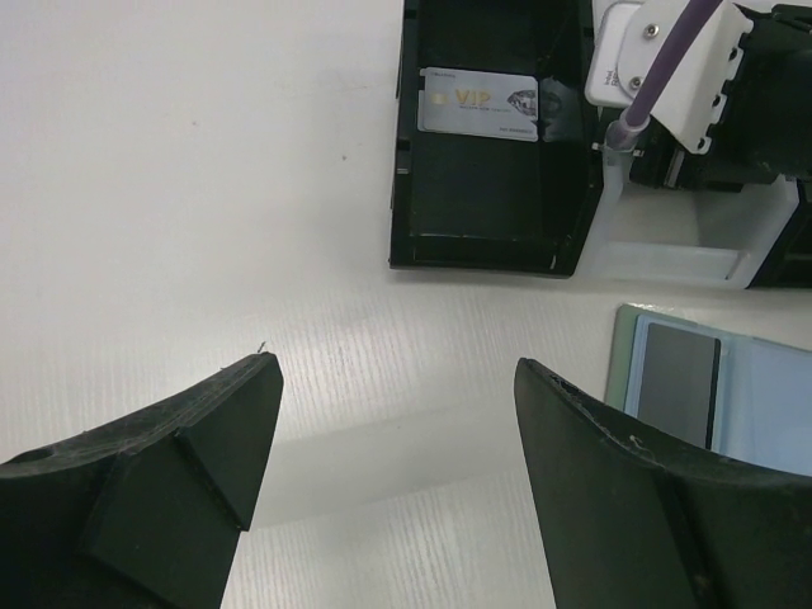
Sideways, where's the silver VIP card compared to the fingertips?
(A) left: 0.040 meters
(B) right: 0.040 meters
B
If the gripper moves 0.2 meters in the direction it points, is it still short of the silver VIP card, or not?
(A) No
(B) Yes
B
